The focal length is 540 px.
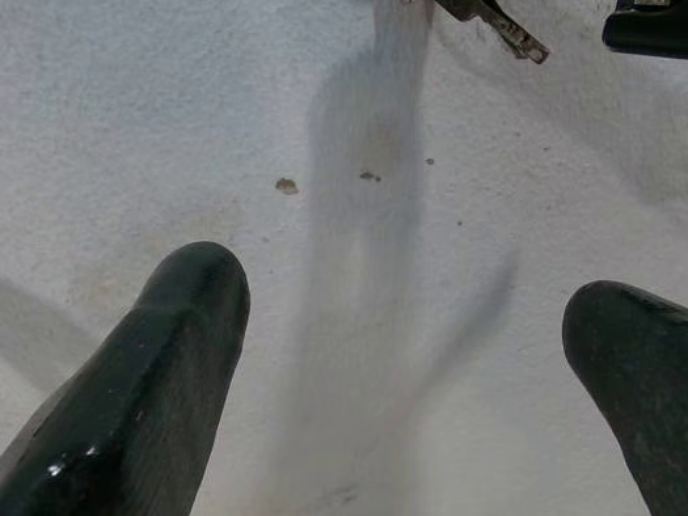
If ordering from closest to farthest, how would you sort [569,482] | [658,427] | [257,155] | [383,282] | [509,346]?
[658,427] < [257,155] < [383,282] < [509,346] < [569,482]

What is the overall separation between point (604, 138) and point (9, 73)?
237 millimetres

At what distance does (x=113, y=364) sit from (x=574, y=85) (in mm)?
218

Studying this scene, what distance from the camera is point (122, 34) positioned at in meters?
0.187

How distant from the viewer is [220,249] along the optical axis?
0.328ft

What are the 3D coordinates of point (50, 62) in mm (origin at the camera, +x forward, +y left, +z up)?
(186, 101, 68)

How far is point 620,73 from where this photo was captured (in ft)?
0.727

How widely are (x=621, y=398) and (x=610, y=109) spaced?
184 millimetres

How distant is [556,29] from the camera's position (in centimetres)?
20.9

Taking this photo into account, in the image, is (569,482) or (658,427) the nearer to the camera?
(658,427)

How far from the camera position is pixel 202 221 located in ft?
0.721

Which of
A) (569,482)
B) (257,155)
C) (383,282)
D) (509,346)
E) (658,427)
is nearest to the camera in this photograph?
(658,427)

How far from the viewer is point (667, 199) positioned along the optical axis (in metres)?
0.252

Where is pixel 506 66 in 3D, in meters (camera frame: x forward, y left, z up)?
(0.213, -0.066, 0.079)

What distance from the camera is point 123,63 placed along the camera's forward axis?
190 mm

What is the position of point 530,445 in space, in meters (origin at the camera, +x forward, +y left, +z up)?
(0.313, -0.112, -0.114)

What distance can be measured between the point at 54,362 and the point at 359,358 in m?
0.137

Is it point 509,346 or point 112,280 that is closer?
point 112,280

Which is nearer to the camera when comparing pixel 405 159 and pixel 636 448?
pixel 636 448

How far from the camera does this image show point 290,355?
256 mm

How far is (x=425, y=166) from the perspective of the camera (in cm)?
22.6

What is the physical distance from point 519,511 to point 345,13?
0.315 metres

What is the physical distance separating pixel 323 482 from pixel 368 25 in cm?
23.5
